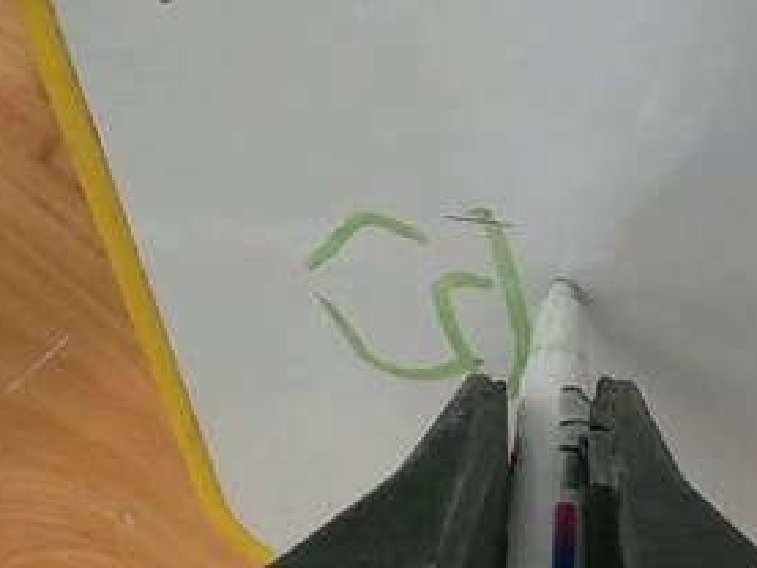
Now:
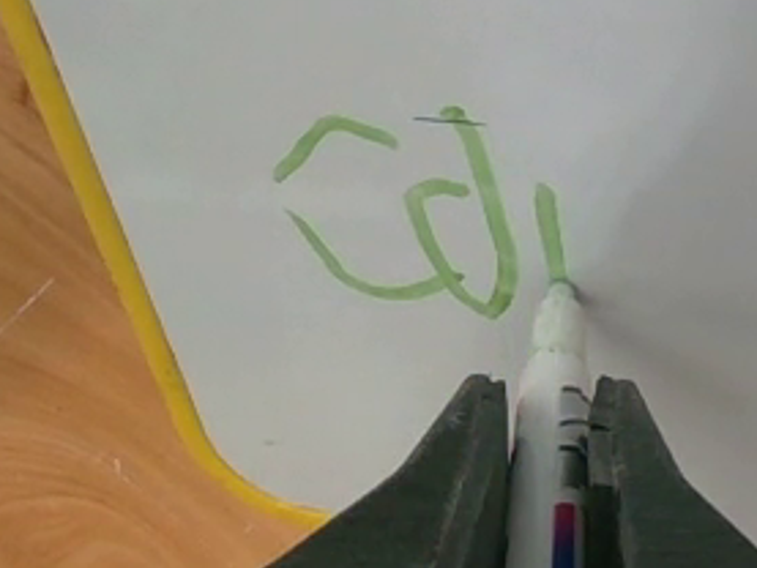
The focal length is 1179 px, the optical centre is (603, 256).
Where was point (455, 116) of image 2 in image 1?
[483, 216]
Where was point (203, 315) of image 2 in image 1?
[230, 387]
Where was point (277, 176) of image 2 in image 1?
[310, 263]
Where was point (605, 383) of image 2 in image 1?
on the gripper
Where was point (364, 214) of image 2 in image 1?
[392, 300]
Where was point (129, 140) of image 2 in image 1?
[171, 225]
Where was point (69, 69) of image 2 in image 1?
[118, 159]
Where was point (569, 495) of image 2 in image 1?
on the gripper
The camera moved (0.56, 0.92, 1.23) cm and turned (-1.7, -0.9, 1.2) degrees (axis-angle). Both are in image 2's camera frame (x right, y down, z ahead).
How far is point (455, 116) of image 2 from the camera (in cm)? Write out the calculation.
In image 1: (483, 216)
Lens distortion: small
Corrected for the turn = (483, 216) rotated by (1.7, 0.9, -1.2) degrees = (500, 183)
Disparity in y = 183 - 116 = 67 px
Pixels from centre = 183 - 256 = -73 px
Depth = (focal length * move down - pixels from centre * move ahead) / disparity = (1179 * 0.92 - (-73) * 1.23) / 67 = (1084.68 - (-89.79)) / 67 = 1174.47 / 67 = 17.5 cm
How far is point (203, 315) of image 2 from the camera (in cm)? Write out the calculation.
In image 1: (230, 387)
Lens distortion: small
Corrected for the turn = (230, 387) rotated by (1.7, 0.9, -1.2) degrees = (254, 359)
Disparity in x = 254 - 203 = 51 px
Pixels from centre = 254 - 603 = -349 px
Depth = (focal length * move right - pixels from centre * move ahead) / disparity = (1179 * 0.56 - (-349) * 1.23) / 51 = (660.24 - (-429.27)) / 51 = 1089.51 / 51 = 21.4 cm
